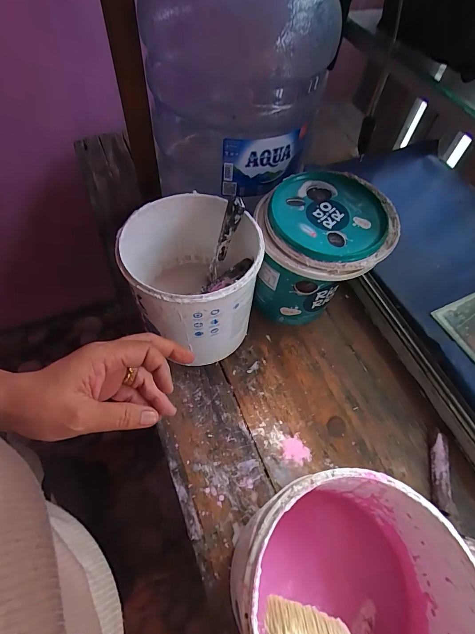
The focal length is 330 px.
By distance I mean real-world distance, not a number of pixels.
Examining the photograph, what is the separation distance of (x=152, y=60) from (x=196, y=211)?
0.215m

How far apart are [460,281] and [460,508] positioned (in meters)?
0.362

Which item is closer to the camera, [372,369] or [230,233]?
[230,233]

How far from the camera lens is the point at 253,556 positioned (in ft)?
0.800

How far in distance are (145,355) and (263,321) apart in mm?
308

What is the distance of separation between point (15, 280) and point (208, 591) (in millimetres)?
1013

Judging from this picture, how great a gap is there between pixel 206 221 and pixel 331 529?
16.66 inches

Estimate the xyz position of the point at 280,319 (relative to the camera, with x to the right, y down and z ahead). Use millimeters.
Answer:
(70, 3, 549)

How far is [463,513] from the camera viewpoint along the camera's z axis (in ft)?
1.417

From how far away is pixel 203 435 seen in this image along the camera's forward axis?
0.462 meters

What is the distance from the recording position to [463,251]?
0.638 metres

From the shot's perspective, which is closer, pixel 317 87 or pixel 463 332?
pixel 317 87

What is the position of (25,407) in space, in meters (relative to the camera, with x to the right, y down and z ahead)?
(-0.147, 0.063, 0.233)

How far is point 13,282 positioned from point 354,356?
0.982 meters

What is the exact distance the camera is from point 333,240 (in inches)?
16.81

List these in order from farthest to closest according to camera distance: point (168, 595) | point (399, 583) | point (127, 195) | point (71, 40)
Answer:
point (168, 595) → point (127, 195) → point (71, 40) → point (399, 583)

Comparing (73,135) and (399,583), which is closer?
(399,583)

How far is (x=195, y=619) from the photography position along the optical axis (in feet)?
2.759

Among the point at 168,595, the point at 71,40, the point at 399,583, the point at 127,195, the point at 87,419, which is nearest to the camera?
the point at 87,419

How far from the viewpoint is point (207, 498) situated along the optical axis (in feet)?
1.382

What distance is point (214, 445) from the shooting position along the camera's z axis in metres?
0.455

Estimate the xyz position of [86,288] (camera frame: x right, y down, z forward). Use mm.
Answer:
(-462, -86, 1027)

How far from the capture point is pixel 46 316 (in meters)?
1.080
